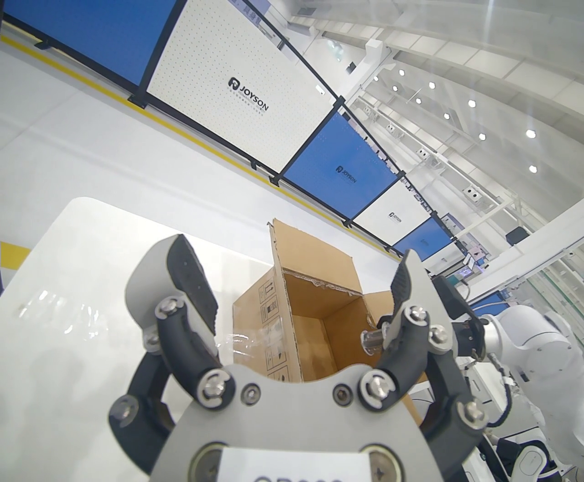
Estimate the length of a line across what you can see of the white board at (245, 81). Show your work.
Real size ~ 144.8 cm
Edges: (170, 35), (317, 125)
Size in pixels = sqrt((317 - 170)**2 + (125 - 35)**2) = 172 px
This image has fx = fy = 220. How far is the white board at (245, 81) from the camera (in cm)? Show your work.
Depth = focal length * real size / size in pixels = 220 * 144.8 / 172 = 185.2 cm
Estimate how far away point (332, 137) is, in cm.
245.1
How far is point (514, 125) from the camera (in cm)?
435.9
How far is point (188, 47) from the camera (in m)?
1.62
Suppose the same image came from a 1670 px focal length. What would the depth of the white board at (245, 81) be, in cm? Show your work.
Depth = focal length * real size / size in pixels = 1670 * 144.8 / 172 = 1405.9 cm
